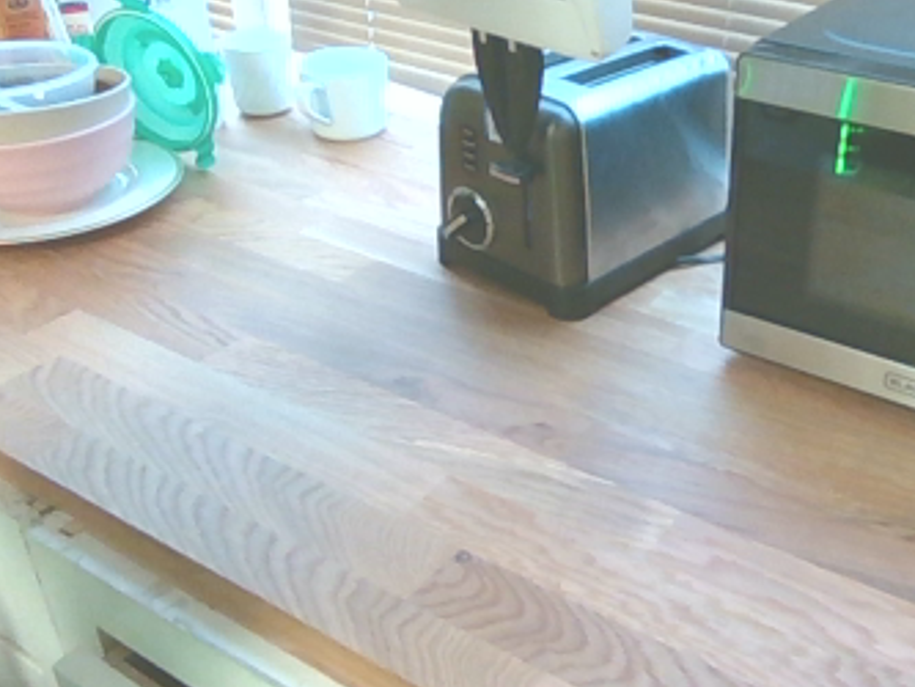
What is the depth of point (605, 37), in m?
0.692
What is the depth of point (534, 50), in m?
0.756
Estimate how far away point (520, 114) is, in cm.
78.7
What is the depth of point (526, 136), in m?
0.804
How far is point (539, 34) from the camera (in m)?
0.725
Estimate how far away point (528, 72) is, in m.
0.768
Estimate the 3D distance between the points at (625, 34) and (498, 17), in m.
0.094
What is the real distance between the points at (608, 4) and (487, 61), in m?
0.131
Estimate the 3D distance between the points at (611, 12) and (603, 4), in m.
0.010
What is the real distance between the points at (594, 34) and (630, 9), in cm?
3.2
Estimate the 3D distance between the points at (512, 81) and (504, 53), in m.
0.020
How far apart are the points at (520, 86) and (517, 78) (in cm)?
0.6
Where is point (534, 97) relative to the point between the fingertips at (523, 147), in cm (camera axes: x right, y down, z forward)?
1.1, -3.1, -3.3
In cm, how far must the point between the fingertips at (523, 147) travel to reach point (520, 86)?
6.1
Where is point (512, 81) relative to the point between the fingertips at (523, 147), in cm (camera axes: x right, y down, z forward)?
-0.4, -4.0, -4.6
